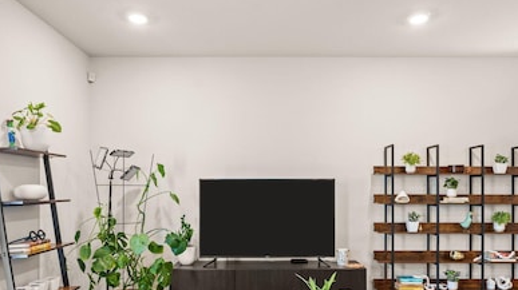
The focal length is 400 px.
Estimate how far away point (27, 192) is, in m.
2.747
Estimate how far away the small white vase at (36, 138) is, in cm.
279.1
